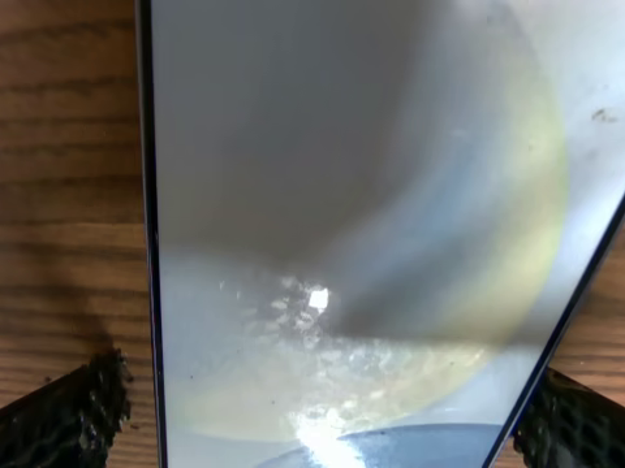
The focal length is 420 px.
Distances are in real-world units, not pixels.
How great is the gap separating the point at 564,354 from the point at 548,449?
0.022 meters

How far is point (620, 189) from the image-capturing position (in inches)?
2.80

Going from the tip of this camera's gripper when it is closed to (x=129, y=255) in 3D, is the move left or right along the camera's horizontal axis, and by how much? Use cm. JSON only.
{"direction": "left", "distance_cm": 3.6}

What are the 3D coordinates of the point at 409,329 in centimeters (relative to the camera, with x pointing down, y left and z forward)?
(1.9, -2.0, 8.5)

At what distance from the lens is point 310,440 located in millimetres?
100

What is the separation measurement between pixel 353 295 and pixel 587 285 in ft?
0.150

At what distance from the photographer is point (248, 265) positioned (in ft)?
0.262

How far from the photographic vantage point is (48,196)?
0.076m

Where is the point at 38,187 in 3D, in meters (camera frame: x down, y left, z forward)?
(-0.008, 0.048, 0.075)

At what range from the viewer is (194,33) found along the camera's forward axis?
6.3 cm

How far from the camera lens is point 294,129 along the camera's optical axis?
68mm

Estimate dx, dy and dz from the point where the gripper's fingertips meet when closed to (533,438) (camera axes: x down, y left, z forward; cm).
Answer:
(1.3, -5.0, 0.0)

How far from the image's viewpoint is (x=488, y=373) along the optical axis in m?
0.090

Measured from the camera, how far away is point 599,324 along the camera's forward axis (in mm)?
85

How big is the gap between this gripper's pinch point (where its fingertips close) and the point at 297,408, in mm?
7

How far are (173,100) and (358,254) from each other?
0.133ft

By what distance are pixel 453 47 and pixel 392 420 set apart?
0.257ft

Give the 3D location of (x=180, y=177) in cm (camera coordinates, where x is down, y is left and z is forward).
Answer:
(-1.0, 2.3, 7.3)

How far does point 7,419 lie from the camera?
6.6 centimetres

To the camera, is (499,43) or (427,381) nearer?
(499,43)

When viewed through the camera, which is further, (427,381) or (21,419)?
(427,381)

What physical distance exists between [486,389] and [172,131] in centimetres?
8.2

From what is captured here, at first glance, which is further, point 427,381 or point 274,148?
point 427,381

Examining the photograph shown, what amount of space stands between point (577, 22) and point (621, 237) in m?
0.040
